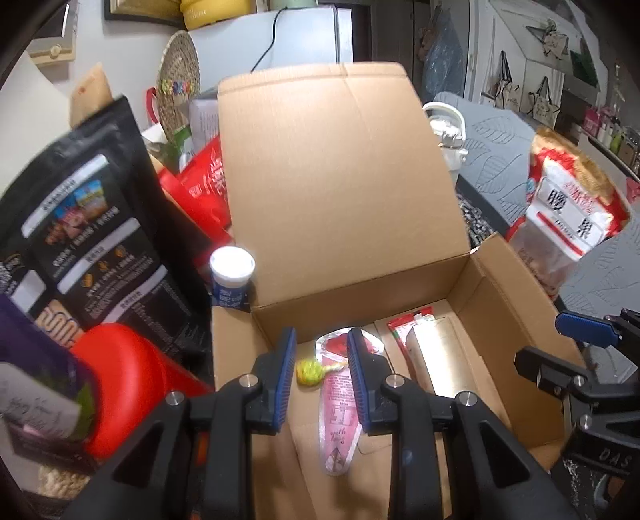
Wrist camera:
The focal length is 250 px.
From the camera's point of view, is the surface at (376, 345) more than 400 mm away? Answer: No.
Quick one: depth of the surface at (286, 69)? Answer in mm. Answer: 208
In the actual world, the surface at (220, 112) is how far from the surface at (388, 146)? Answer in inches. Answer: 6.9
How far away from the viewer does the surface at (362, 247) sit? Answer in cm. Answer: 21.3
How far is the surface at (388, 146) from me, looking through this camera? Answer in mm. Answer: 217
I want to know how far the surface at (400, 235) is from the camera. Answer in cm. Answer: 21.9
